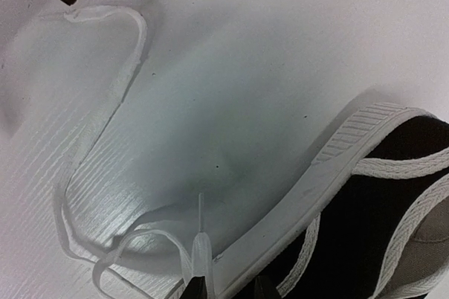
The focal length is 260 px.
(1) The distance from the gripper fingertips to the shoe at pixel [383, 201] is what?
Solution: Looks like 2.7 inches.
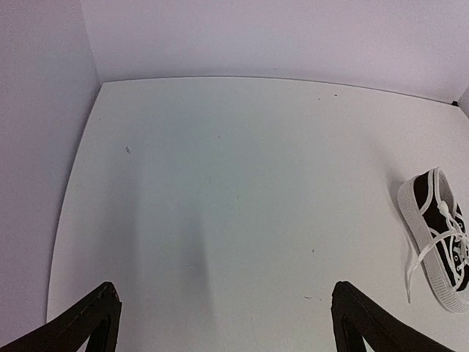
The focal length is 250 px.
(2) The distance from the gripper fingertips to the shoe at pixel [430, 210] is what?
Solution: Looks like 14.0 inches.
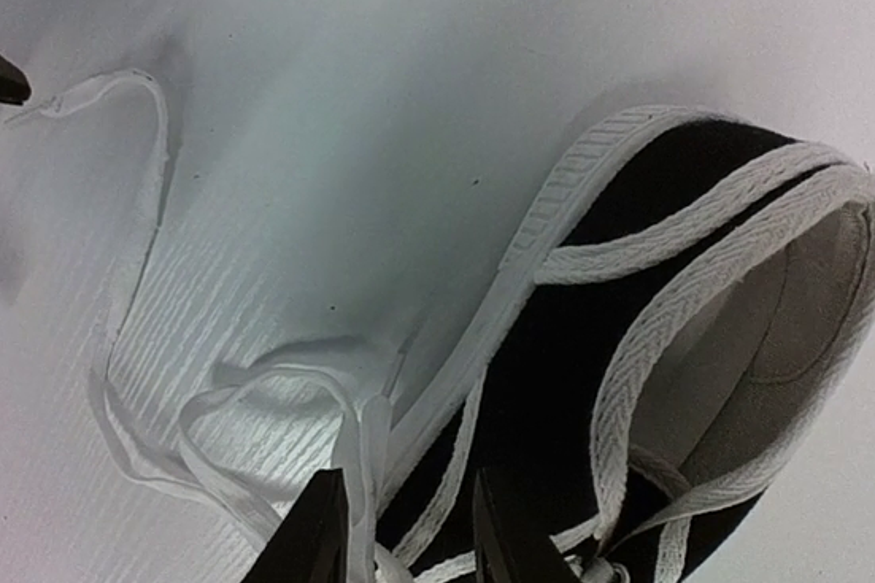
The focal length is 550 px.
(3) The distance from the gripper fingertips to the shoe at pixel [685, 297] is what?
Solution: Looks like 2.4 inches.
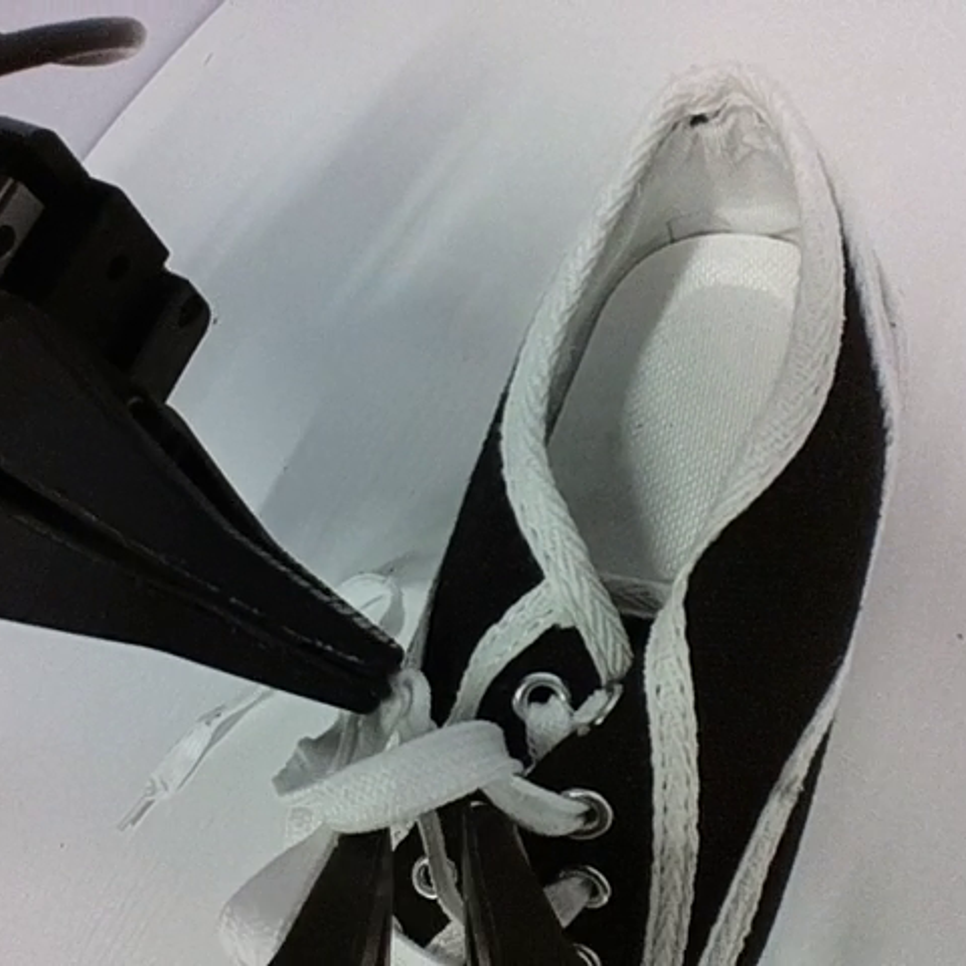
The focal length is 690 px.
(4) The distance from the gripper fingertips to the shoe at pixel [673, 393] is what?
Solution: Looks like 3.7 inches.
